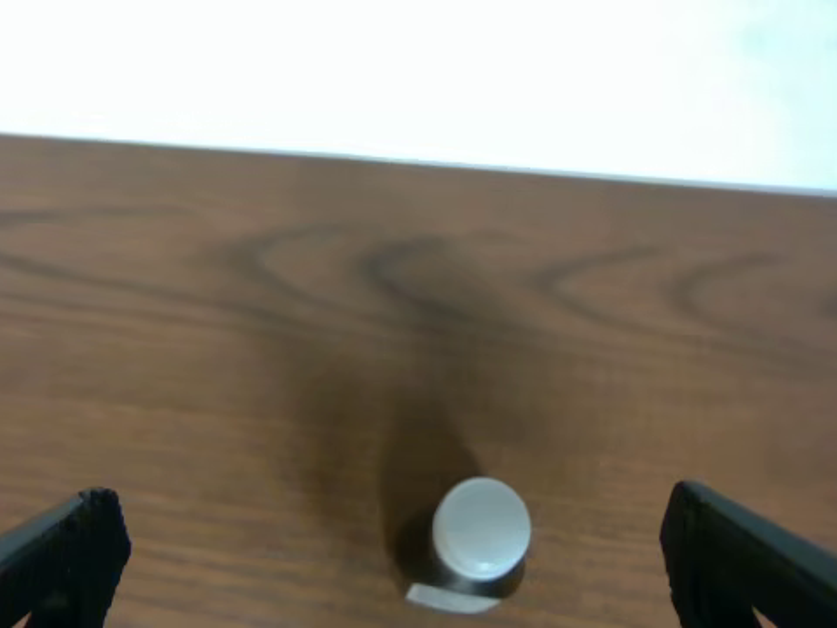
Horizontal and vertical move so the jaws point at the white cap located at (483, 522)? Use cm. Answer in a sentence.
The offset is 3.4cm right and 6.9cm down.
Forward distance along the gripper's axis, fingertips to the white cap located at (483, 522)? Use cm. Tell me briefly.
Close to 6.4cm.
